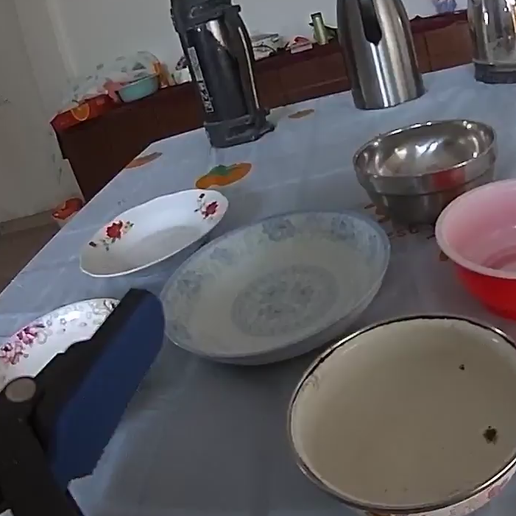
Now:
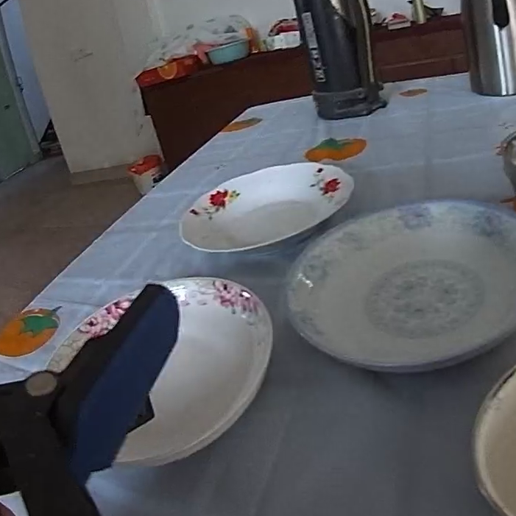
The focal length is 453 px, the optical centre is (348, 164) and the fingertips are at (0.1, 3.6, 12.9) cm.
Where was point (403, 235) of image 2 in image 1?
[268, 247]
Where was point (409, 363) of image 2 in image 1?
[258, 354]
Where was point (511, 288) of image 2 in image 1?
[360, 285]
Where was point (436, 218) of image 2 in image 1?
[297, 228]
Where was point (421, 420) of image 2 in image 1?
[276, 406]
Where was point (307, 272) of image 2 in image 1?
[181, 287]
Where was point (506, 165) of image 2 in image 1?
[359, 173]
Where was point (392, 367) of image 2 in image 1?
[247, 360]
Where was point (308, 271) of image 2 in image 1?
[182, 286]
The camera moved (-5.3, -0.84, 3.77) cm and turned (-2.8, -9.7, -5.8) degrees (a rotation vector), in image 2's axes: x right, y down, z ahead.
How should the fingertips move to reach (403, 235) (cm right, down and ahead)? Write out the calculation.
In image 1: (268, 247)
Lens distortion: small
With the camera's turn undone = (268, 247) rotated by (2.8, 9.7, 5.8) degrees = (339, 219)
Disparity in x = 339 - 403 = -64 px
Pixels from centre = 339 - 348 = -9 px
Depth = (focal length * move right - pixels from centre * move ahead) / disparity = (453 * (-5.3) - (-9) * 3.77) / (-64) = (-2400.9 - (-33.93)) / (-64) = -2366.97 / (-64) = 37.0 cm
Right of the camera = (x - centre x) * depth / focal length = (403 - 348) * 37.0 / 453 = 4.5 cm
Down from the camera = (y - centre y) * depth / focal length = (235 - 164) * 37.0 / 453 = 5.8 cm
Offset = (right, down, depth) - fingertips = (4.5, 5.8, 37.0) - (0.1, 3.6, 12.9) = (4.4, 2.2, 24.1) cm
Would closing now pinch that exact spot? no
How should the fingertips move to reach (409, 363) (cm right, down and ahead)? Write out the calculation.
In image 1: (258, 354)
Lens distortion: too large to triangulate
Depth by eye ~ 20.9 cm
Right of the camera ~ 3.0 cm
Down from the camera ~ 9.9 cm
Offset = (right, down, depth) - fingertips = (3.0, 9.9, 20.9) - (0.1, 3.6, 12.9) = (2.9, 6.3, 8.0) cm
Would closing now pinch that exact spot? no
